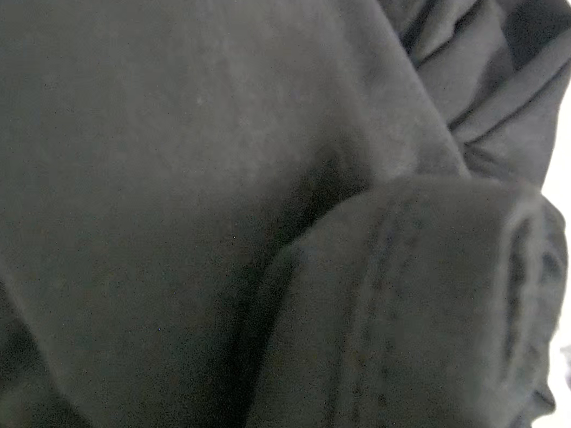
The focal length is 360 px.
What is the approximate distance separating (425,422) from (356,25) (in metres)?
0.094

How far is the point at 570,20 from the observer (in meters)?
0.160

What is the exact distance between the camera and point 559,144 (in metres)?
0.192

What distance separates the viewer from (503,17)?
0.158 metres

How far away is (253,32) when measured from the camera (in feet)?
0.285

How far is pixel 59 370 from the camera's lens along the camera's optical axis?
0.204ft

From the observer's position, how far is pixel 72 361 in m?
0.063

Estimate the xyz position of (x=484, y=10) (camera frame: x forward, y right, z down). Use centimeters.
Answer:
(14.8, 7.5, -7.4)

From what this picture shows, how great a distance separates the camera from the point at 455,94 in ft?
0.468

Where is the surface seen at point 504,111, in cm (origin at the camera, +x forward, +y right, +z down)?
(15.4, 8.3, -3.8)

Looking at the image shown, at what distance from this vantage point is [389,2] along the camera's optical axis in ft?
0.445

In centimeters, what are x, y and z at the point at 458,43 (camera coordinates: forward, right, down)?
(14.2, 6.3, -6.0)

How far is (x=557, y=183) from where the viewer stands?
0.633ft

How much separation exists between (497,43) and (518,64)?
15 millimetres

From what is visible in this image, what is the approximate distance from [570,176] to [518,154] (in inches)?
2.13
